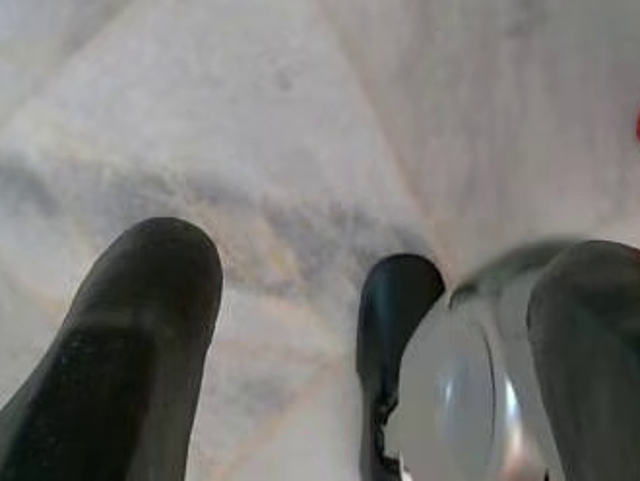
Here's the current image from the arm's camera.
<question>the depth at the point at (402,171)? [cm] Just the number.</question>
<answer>63.3</answer>
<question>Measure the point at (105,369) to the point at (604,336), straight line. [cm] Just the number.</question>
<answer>5.0</answer>
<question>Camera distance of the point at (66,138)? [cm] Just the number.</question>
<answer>62.5</answer>
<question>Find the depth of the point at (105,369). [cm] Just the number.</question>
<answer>6.7</answer>
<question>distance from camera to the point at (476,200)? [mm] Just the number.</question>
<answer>635</answer>
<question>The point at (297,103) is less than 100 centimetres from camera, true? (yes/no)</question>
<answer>yes</answer>
